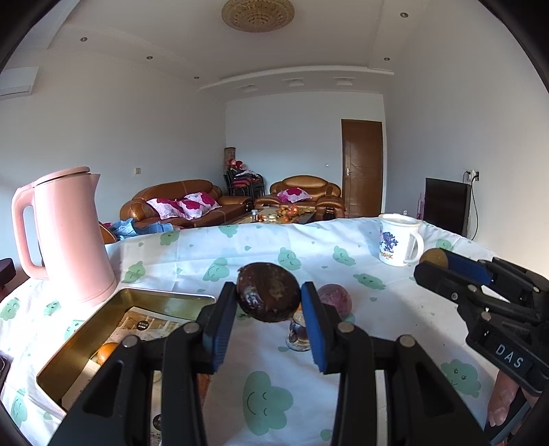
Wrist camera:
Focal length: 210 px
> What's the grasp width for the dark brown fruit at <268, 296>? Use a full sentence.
Edge to edge, the dark brown fruit at <268, 296> spans 3.6 cm.
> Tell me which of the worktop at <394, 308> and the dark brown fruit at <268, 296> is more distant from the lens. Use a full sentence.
Of the pair the worktop at <394, 308> and the dark brown fruit at <268, 296>, the one farther out is the worktop.
